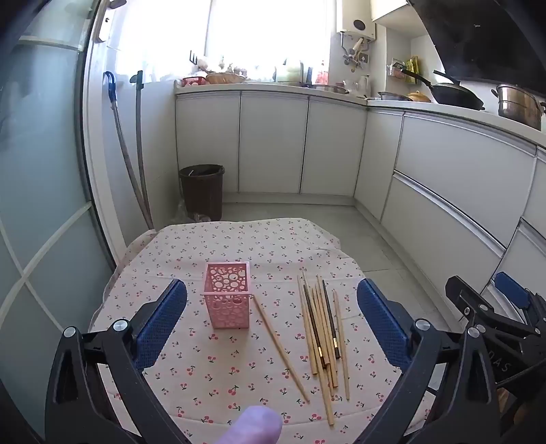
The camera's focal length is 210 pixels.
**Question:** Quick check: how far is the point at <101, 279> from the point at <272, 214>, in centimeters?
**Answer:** 103.8 cm.

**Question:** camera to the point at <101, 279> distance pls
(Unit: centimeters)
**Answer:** 38.0 cm.

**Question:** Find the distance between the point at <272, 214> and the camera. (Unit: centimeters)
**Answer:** 130.7 cm.

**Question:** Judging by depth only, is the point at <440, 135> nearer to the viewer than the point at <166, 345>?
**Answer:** No.

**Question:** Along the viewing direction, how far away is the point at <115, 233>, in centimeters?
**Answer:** 44.6 cm.

